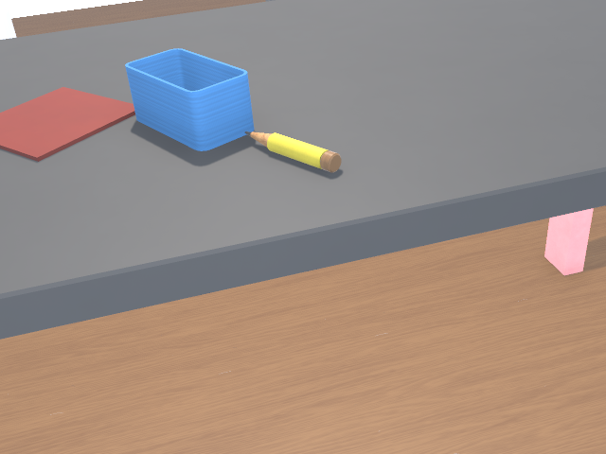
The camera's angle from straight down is 58 deg.
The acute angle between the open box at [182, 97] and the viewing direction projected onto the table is 39 deg.
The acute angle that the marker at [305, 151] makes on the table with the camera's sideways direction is 43 deg.
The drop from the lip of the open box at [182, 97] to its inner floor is 0.044 meters.
